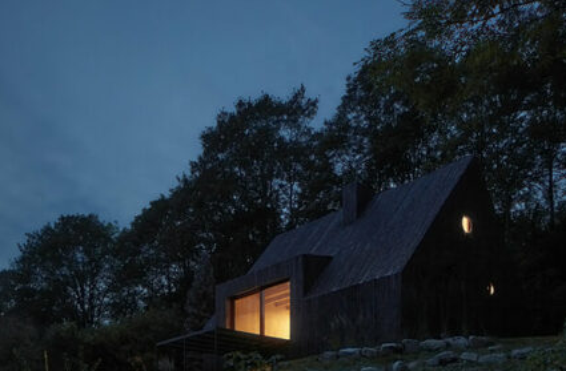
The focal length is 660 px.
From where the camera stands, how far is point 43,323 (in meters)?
38.4

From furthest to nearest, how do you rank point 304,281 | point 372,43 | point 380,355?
point 304,281 → point 380,355 → point 372,43

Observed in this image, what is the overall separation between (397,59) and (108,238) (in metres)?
35.3

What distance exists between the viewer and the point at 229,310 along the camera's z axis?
19662 millimetres

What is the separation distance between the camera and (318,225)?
20.9m

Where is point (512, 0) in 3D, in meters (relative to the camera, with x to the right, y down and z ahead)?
(2.29, -1.85, 6.57)

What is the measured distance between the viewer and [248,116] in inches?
1217

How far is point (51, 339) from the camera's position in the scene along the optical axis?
19.3 metres

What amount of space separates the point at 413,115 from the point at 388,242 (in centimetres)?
1149

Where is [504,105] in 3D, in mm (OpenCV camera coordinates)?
(6647, -2404, 19822)

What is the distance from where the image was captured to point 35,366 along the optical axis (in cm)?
1696

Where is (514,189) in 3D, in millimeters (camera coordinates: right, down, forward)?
(7669, 130, 21855)

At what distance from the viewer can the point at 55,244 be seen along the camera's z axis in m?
38.8

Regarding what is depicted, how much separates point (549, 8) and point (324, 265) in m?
11.1

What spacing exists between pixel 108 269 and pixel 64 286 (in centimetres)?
265

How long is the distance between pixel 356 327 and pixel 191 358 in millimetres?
7039

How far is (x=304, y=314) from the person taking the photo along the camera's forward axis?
16543mm

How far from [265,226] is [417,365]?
20930 mm

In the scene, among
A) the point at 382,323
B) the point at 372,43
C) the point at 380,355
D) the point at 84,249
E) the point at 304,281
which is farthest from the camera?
the point at 84,249

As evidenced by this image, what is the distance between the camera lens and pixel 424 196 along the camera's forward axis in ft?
54.3

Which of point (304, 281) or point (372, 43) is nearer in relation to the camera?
point (372, 43)

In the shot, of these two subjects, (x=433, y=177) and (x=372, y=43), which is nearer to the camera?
(x=372, y=43)

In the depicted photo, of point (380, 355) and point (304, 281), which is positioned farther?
point (304, 281)
